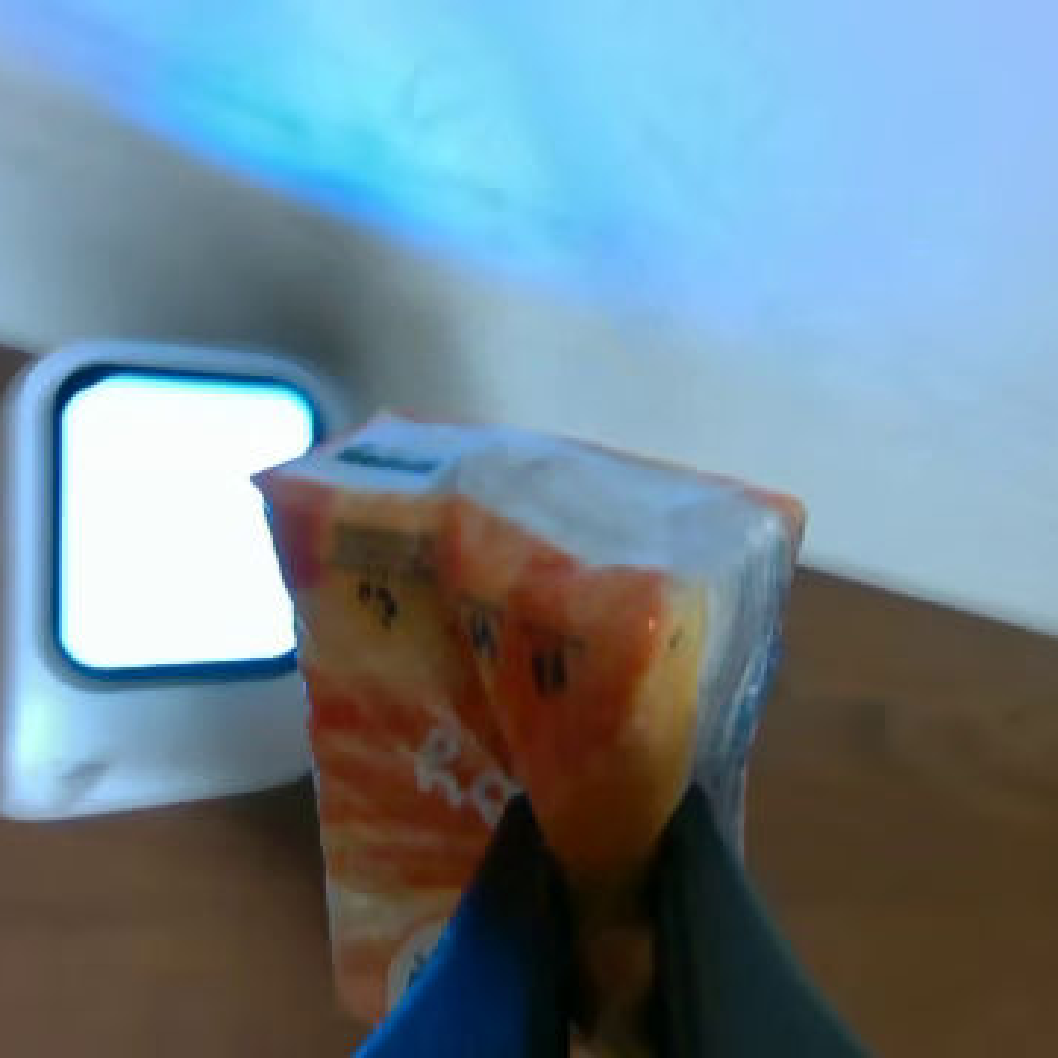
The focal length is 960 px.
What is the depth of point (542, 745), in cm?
8.0
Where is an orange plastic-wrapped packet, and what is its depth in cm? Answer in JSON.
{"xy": [533, 577], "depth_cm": 7.8}
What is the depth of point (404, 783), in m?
0.100
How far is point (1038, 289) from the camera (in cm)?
30.5
